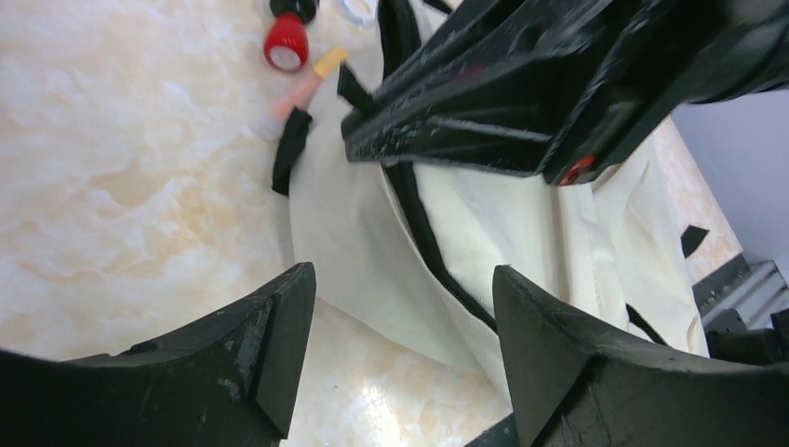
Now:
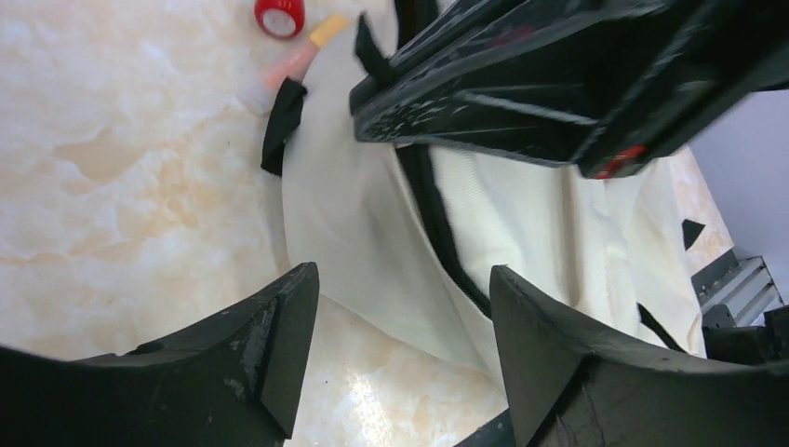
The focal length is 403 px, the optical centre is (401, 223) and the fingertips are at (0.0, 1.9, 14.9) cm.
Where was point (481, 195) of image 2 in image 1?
[461, 204]
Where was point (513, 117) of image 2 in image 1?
[480, 136]
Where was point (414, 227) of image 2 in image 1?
[403, 236]
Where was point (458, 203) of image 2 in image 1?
[439, 212]
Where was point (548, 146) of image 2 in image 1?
[516, 159]
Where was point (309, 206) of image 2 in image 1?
[314, 222]
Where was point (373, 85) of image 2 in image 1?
[358, 115]
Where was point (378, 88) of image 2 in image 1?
[363, 118]
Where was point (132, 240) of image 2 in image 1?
[158, 258]
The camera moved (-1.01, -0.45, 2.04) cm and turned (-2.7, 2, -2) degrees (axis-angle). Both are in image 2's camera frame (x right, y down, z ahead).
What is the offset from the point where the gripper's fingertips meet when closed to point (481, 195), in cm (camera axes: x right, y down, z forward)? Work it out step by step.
Match in image 1: (461, 204)
Lens distortion: small
Corrected for the turn = (461, 204) rotated by (2.7, -2, 2) degrees = (448, 187)
Shift in x = 448 - 481 = -33 px
Pixels from centre = 448 - 401 = 47 px
Depth = (focal length * move right - pixels from centre * move ahead) / shift = (403 * (-1.01) - 47 * 2.04) / (-33) = (-407.03 - 95.88) / (-33) = -502.91 / (-33) = 15.2 cm
Right of the camera = (x - centre x) * depth / focal length = (481 - 401) * 15.2 / 403 = 3.0 cm
Down from the camera = (y - centre y) * depth / focal length = (195 - 223) * 15.2 / 403 = -1.1 cm
Offset = (right, down, depth) - fingertips = (3.0, -1.1, 15.2) - (0.0, 1.9, 14.9) = (3.0, -3.0, 0.3) cm
Would closing now pinch that exact spot? no
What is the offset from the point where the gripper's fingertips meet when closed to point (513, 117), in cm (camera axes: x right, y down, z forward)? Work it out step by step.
Match in image 1: (480, 136)
Lens distortion: small
Corrected for the turn = (480, 136) rotated by (2.7, -2, 2) degrees = (470, 119)
Shift in x = 470 - 513 = -43 px
Pixels from centre = 470 - 401 = 69 px
Depth = (focal length * move right - pixels from centre * move ahead) / shift = (403 * (-1.01) - 69 * 2.04) / (-43) = (-407.03 - 140.76) / (-43) = -547.79 / (-43) = 12.7 cm
Right of the camera = (x - centre x) * depth / focal length = (513 - 401) * 12.7 / 403 = 3.5 cm
Down from the camera = (y - centre y) * depth / focal length = (117 - 223) * 12.7 / 403 = -3.3 cm
Offset = (right, down, depth) - fingertips = (3.5, -3.3, 12.7) - (0.0, 1.9, 14.9) = (3.5, -5.2, -2.2) cm
Would closing now pinch that exact spot? no
